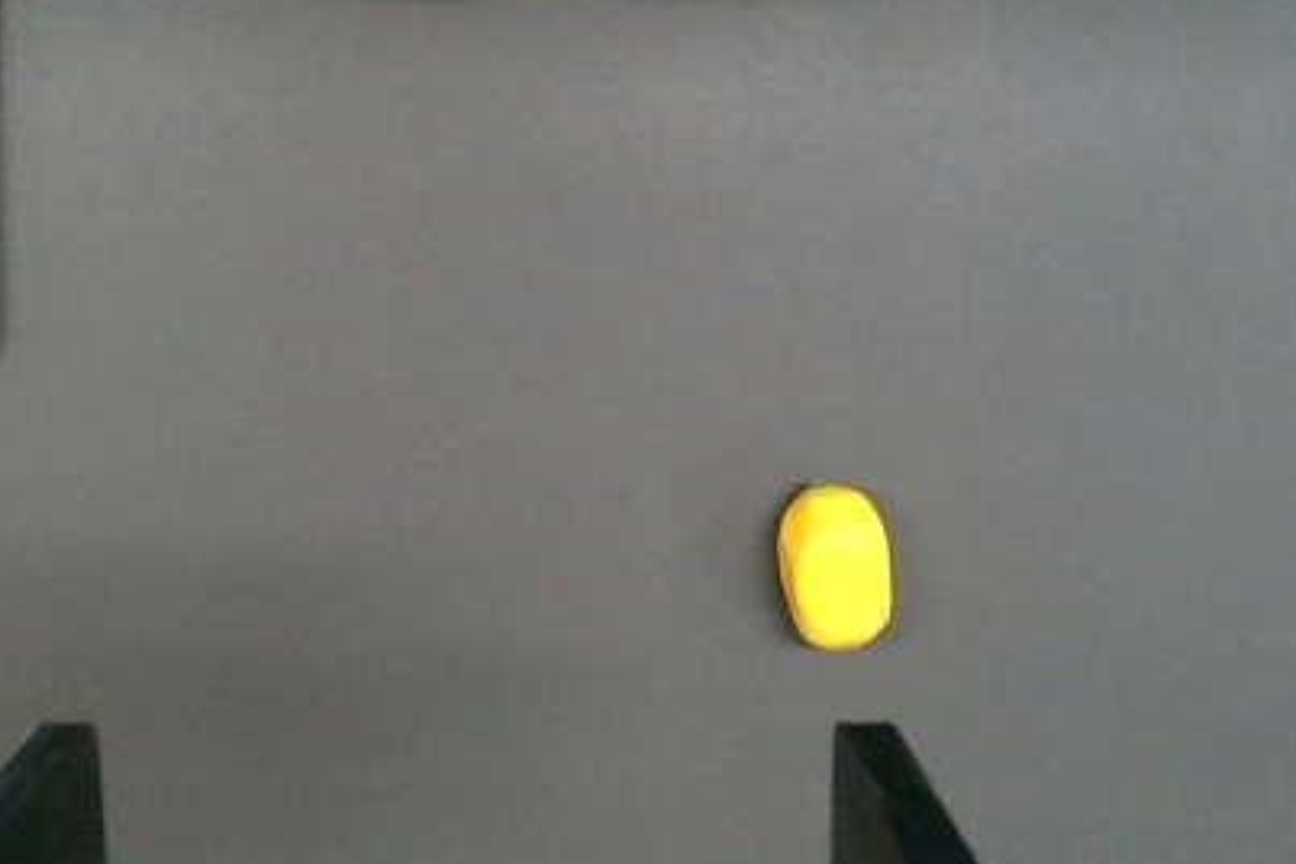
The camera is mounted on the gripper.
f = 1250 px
The true width of the small yellow block is 5.0 cm.
Along its longest axis, the small yellow block measures 7.7 cm.
From the viewpoint of this photo, the small yellow block is 57.8 cm away.
